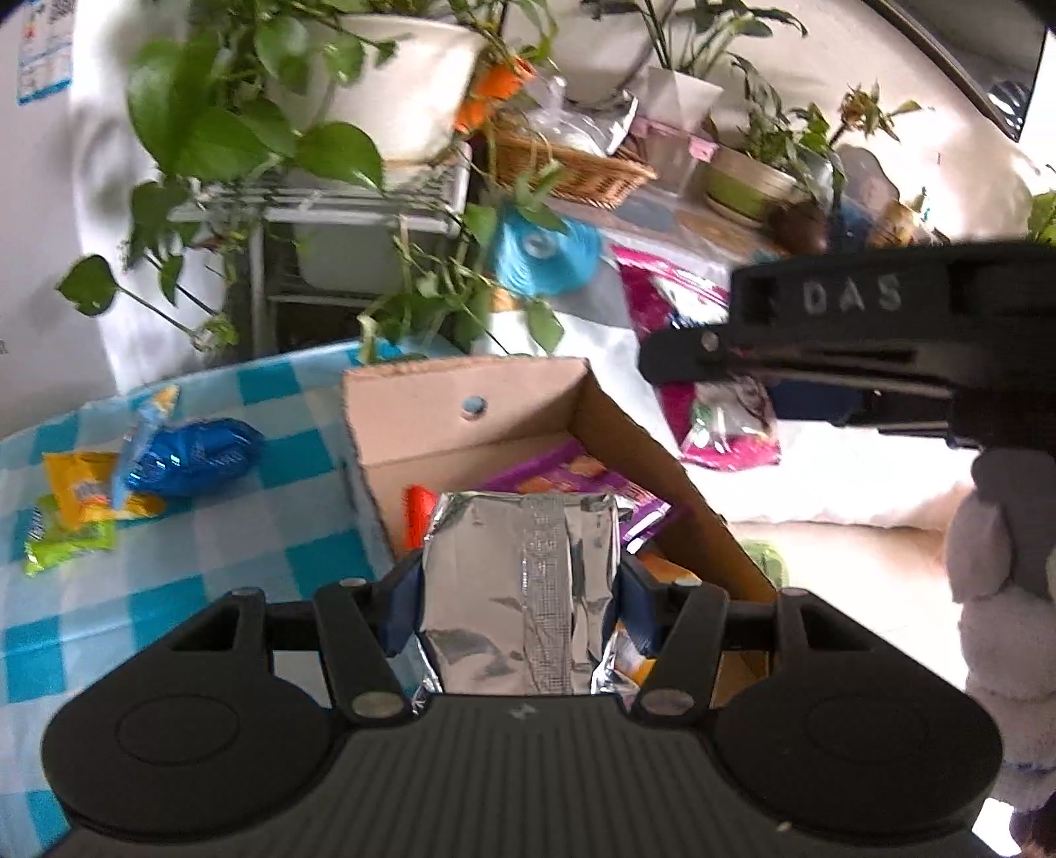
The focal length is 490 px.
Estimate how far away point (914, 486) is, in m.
0.787
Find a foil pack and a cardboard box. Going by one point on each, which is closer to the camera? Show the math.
Foil pack: pixel (519, 573), depth ≈ 12.6 cm
Cardboard box: pixel (412, 430), depth ≈ 32.2 cm
Compare the depths: 12.6 < 32.2
Closer to the camera: foil pack
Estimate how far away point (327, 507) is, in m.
0.309
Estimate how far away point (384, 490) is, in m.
0.312
